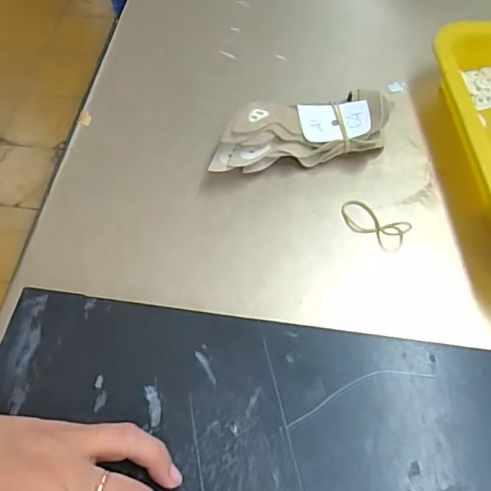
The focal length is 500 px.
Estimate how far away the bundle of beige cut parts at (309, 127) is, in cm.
39.5
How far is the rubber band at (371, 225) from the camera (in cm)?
36.0
